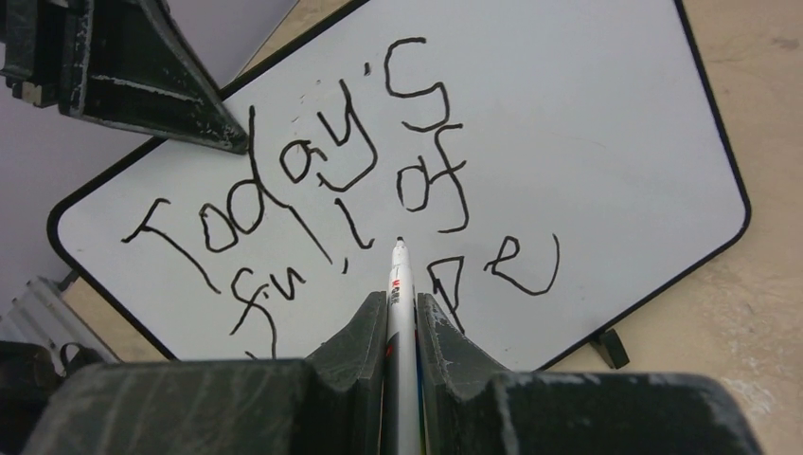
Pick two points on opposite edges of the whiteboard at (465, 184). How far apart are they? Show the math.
True span ≈ 44.0 cm
Endpoints: (88, 184), (740, 184)
Span in the image = 740 − 88 = 652 px
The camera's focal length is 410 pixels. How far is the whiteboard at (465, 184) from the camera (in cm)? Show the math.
Depth = focal length × true span / span in the image = 410 × 44.0 / 652 = 27.7 cm
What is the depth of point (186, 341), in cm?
27.8
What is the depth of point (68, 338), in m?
0.538
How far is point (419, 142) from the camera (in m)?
0.263
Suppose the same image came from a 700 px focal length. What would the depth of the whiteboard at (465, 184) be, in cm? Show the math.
Depth = focal length × true span / span in the image = 700 × 44.0 / 652 = 47.2 cm
